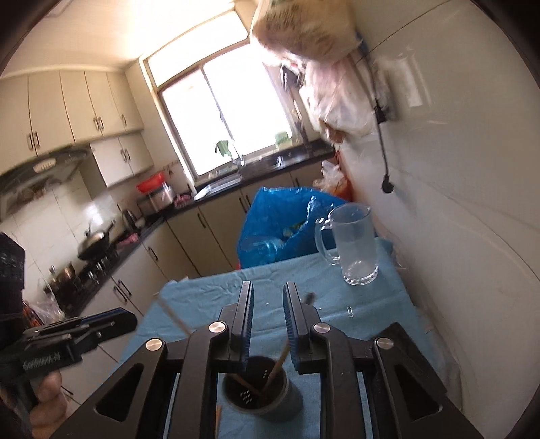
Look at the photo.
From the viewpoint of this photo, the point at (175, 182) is 201 cm away.
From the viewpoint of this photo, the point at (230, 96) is 164 cm away.
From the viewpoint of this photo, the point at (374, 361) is 6 cm away.
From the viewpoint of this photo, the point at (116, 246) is 136 cm away.
